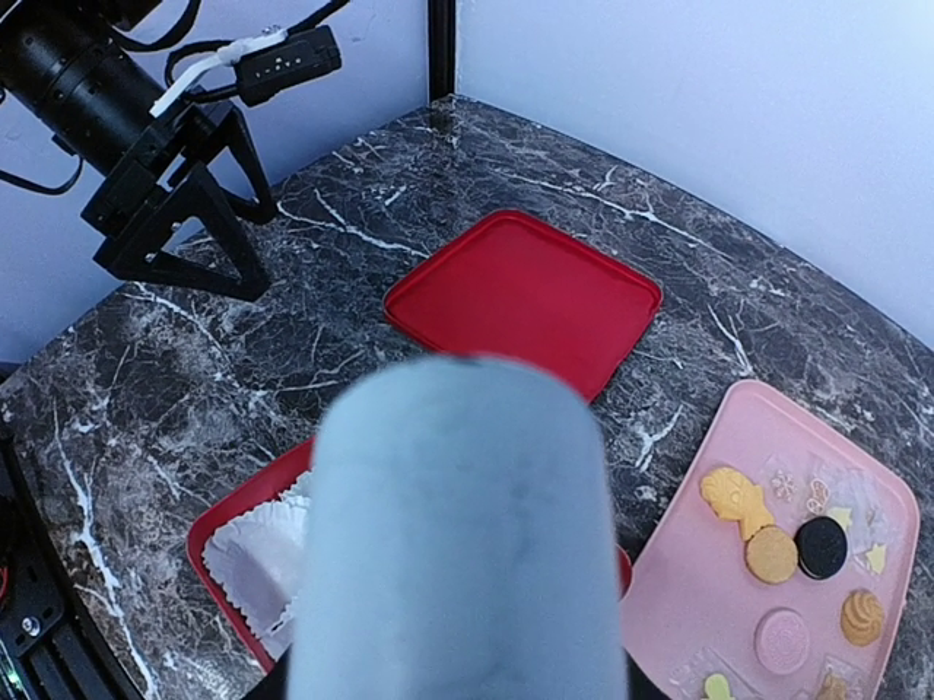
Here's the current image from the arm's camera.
- what's the x/y/z offset of the red lid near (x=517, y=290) from the fingertips in centimeters? camera axes: x forward, y left, z up
= (33.2, -5.4, 10.4)
